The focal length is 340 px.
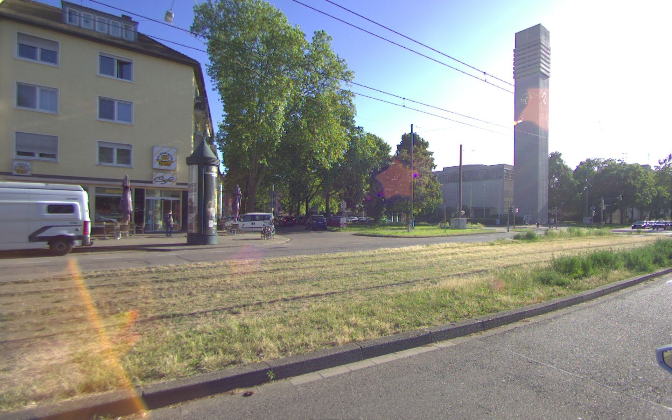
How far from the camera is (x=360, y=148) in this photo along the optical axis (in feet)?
178

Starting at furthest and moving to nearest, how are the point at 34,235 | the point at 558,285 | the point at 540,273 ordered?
the point at 34,235 > the point at 540,273 > the point at 558,285

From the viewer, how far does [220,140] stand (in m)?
59.8

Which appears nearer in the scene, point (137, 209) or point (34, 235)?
point (34, 235)

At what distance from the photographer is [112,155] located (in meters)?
23.4

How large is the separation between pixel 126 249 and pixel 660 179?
75.6 meters

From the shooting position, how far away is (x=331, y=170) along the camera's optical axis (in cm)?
4679

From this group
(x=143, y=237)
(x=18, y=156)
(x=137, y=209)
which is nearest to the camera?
(x=143, y=237)

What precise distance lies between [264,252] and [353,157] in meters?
37.1

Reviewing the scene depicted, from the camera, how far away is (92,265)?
8508 mm

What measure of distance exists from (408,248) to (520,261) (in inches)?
173

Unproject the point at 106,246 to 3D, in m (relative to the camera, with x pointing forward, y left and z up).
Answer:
(15.03, 10.13, -1.43)

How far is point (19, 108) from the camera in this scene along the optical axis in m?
20.5

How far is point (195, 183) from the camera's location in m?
17.7

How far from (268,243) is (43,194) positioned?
910cm

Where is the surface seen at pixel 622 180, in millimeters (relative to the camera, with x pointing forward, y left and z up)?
(78094, -64289, 7037)

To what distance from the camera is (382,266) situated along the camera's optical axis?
8.43 metres

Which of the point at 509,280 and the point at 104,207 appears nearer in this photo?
the point at 509,280

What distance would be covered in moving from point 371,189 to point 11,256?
47183 millimetres

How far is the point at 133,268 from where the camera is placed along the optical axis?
770cm

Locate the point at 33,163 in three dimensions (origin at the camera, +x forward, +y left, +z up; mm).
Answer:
(20921, 18513, 2856)

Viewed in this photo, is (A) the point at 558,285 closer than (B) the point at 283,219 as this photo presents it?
Yes

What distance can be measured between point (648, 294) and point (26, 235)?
19155 millimetres
